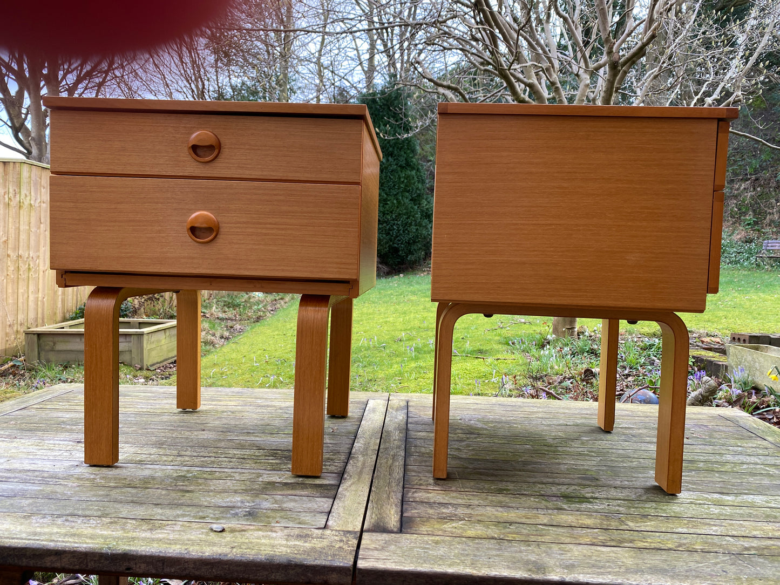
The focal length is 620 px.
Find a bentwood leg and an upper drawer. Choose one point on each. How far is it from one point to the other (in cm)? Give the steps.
Bentwood leg: pixel (103, 374), depth ≈ 87.6 cm
Upper drawer: pixel (233, 135), depth ≈ 85.9 cm
Offset in the image plane ≈ 38.1 cm
Depth offset = 87.6 - 85.9 = 1.7 cm
Total distance = sqrt(offset in the image plane^2 + depth offset^2) = sqrt(38.1^2 + 1.7^2) = 38.1 cm
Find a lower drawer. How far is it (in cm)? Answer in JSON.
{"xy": [237, 243], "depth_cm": 86.7}
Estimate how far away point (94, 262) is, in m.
0.879
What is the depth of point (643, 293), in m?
0.840
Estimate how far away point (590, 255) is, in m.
0.839
